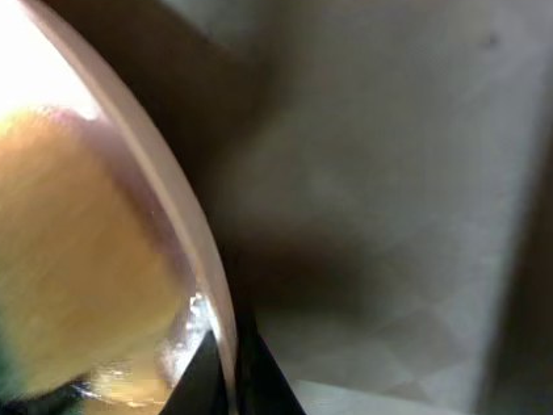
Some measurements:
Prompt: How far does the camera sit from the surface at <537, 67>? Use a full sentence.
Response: Looking through the camera, the surface at <537, 67> is about 6.6 centimetres away.

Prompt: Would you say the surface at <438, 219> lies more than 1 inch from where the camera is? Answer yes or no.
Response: yes

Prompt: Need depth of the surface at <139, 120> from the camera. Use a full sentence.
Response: The surface at <139, 120> has a depth from the camera of 8.7 centimetres.

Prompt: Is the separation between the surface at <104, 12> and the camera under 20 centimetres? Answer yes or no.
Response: yes

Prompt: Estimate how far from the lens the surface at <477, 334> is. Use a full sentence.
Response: Looking through the camera, the surface at <477, 334> is about 8.5 centimetres away.

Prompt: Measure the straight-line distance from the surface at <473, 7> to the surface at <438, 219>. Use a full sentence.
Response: The distance from the surface at <473, 7> to the surface at <438, 219> is 3.5 centimetres.

